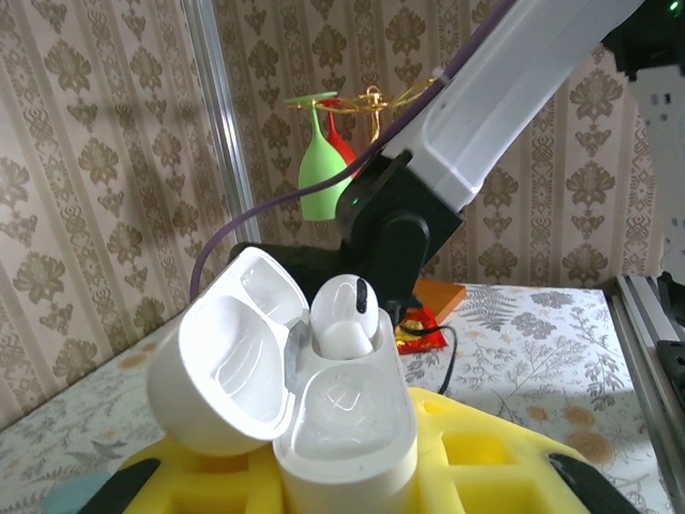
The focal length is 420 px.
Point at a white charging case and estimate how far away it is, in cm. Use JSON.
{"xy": [239, 380], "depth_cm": 6.2}
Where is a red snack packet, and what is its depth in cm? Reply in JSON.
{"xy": [422, 318], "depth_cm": 60.4}
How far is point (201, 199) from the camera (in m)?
0.85
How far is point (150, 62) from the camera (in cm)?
72.4
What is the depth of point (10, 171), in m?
0.54
